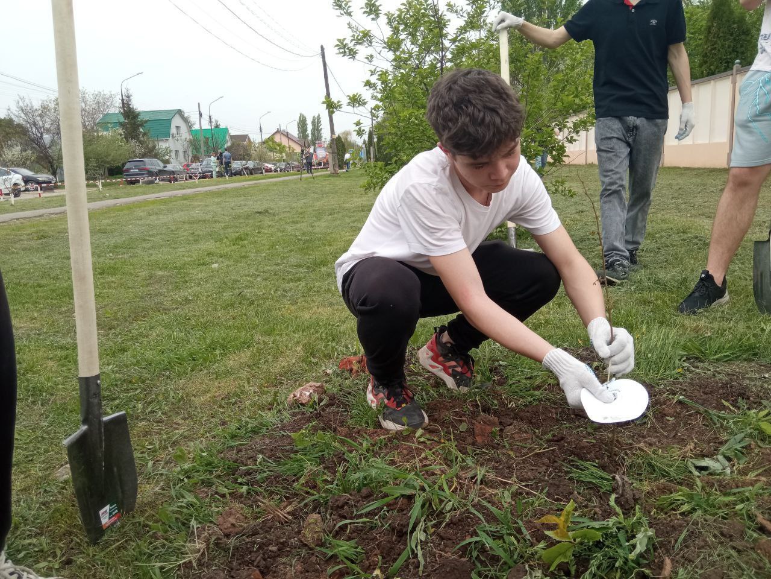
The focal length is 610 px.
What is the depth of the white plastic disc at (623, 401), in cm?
164.0
